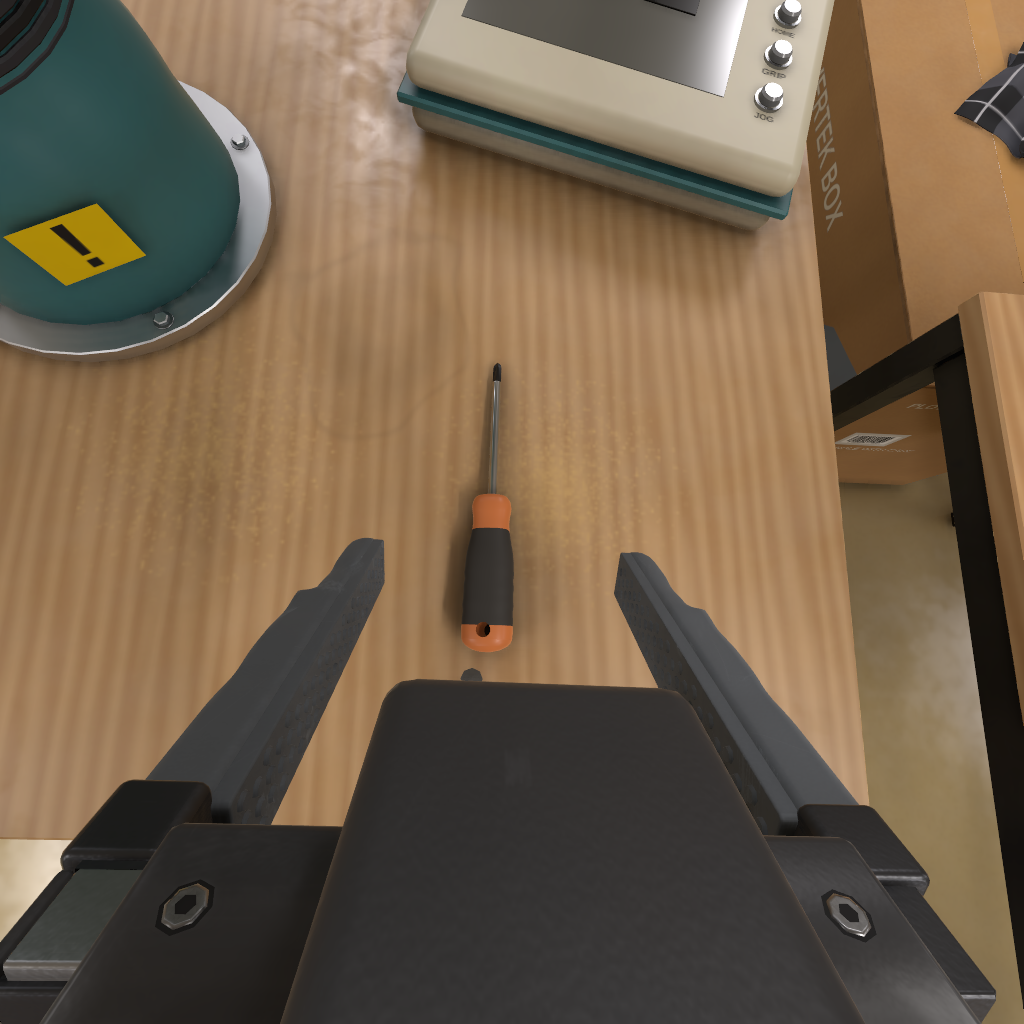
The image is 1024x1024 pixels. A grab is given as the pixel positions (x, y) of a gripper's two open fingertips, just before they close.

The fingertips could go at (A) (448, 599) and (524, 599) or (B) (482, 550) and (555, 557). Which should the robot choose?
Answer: A

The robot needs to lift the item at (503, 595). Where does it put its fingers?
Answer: [[450, 569], [526, 571]]

